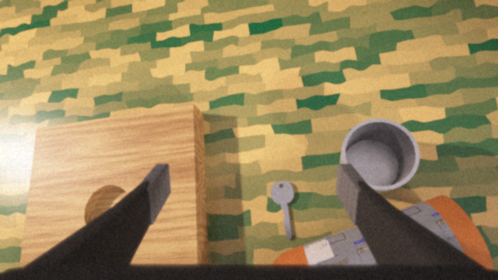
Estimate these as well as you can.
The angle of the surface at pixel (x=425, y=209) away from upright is 32°.
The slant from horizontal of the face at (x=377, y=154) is 0°.
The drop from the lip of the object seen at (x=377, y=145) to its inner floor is 4.9 centimeters.
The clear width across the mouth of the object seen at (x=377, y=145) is 5.1 centimeters.
